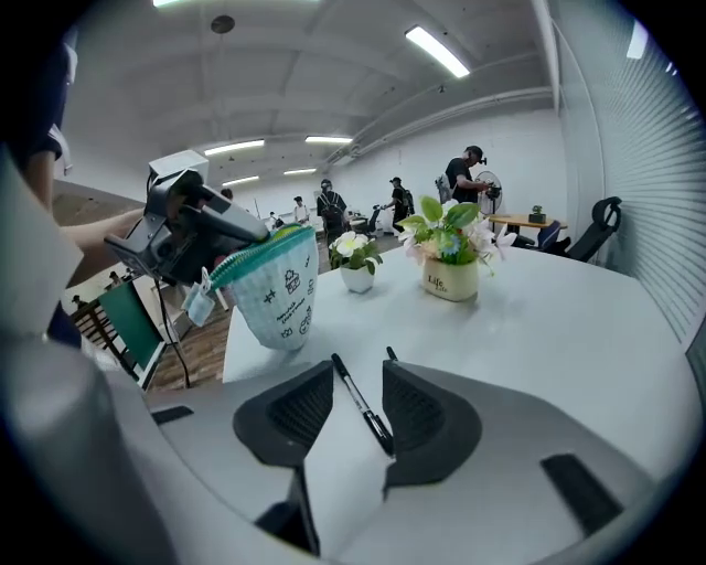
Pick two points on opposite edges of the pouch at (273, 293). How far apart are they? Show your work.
Actual span ≈ 12.4 cm
Opposite edges: (243, 319), (318, 256)
Span in the image = √((318 - 243)² + (319 - 256)²) = 98 px
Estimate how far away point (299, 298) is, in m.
0.211
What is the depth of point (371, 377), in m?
0.196
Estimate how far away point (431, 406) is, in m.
0.057
